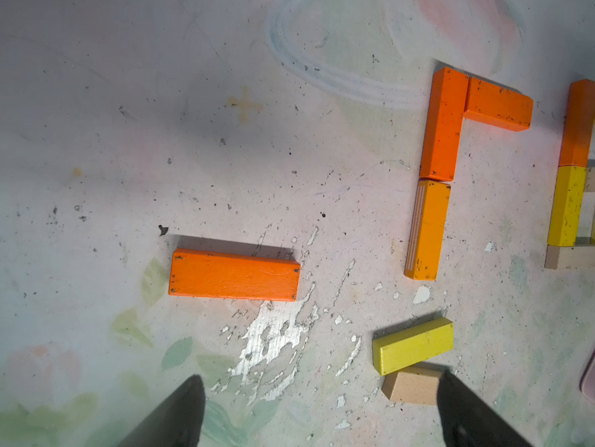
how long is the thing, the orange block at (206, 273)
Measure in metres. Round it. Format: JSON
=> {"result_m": 0.09}
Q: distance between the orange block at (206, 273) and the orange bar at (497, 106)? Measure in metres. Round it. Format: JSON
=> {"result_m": 0.29}
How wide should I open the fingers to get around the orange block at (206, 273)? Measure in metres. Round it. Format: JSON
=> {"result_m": 0.03}
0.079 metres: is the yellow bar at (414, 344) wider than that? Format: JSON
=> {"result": false}
